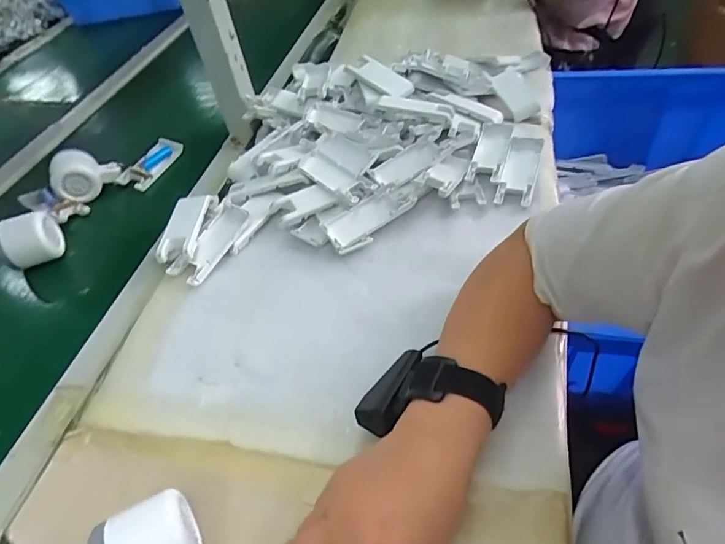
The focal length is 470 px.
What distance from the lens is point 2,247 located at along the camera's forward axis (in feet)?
1.68

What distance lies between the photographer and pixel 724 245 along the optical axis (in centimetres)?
22.6

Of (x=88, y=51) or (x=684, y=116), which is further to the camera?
(x=88, y=51)

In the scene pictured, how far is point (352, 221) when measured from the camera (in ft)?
1.65

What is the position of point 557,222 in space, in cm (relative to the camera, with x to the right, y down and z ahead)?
(14.4, -3.6, 34.4)

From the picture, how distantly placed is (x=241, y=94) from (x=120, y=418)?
427mm

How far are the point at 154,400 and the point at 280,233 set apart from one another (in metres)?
0.21

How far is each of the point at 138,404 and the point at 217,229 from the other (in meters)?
0.20

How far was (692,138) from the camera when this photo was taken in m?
0.77

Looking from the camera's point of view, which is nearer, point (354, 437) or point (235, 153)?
point (354, 437)

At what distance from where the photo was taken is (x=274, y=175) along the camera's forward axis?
56.0cm

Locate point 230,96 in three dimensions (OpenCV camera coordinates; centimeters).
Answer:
(-17.6, -23.5, 62.4)

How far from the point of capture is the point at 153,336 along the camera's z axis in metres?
0.45

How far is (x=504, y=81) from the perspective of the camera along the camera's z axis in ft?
2.17

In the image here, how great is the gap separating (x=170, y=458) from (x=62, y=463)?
9.0 centimetres

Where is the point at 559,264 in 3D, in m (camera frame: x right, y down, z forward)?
(0.139, -0.005, 0.328)

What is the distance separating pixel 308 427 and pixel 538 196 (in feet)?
1.14

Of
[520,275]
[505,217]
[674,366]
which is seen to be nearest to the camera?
[674,366]

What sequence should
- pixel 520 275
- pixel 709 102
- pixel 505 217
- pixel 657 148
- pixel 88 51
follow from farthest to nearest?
pixel 88 51 → pixel 657 148 → pixel 709 102 → pixel 505 217 → pixel 520 275

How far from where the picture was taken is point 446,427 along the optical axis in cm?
29.0

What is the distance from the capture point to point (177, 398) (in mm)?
409

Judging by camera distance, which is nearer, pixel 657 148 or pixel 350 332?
pixel 350 332

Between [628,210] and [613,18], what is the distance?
0.94 metres
